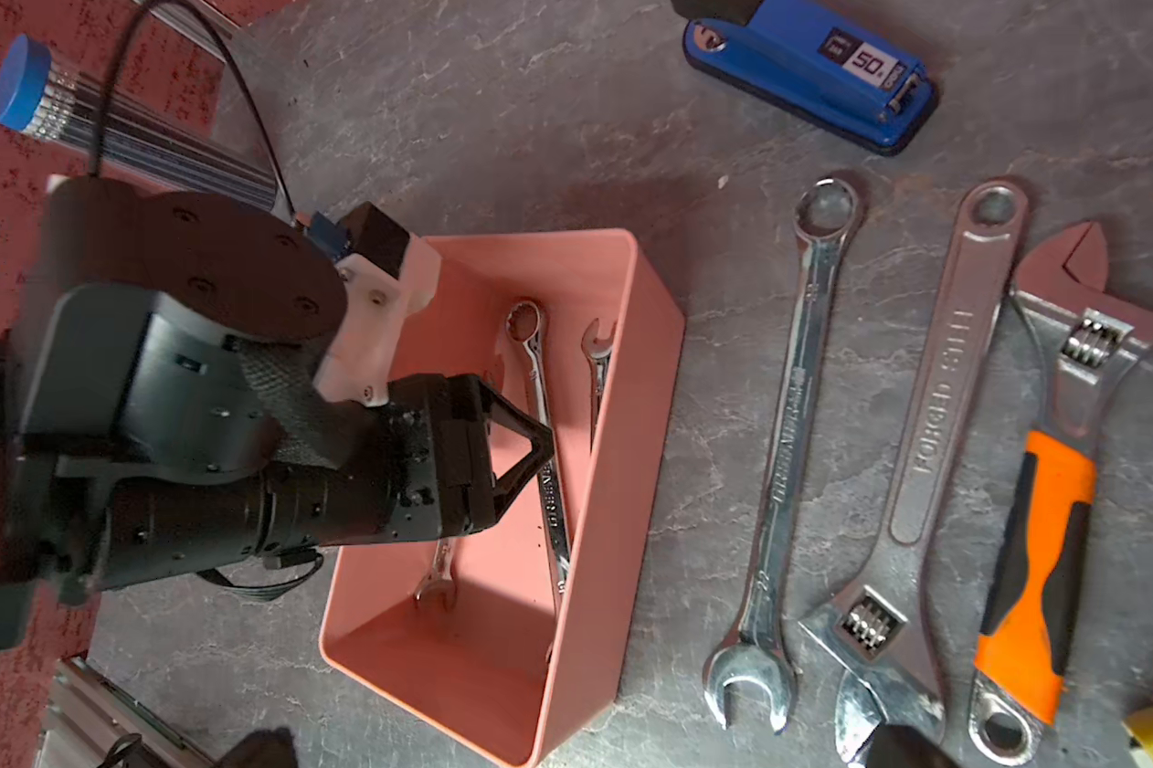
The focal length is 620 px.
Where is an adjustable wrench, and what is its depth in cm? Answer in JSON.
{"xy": [871, 626], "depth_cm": 27.1}
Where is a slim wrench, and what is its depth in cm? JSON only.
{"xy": [523, 307], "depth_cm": 41.1}
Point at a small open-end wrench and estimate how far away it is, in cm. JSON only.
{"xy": [749, 657], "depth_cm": 29.7}
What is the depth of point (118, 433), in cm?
17.1
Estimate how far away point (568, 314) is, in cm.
39.5
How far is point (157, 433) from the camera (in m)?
0.171
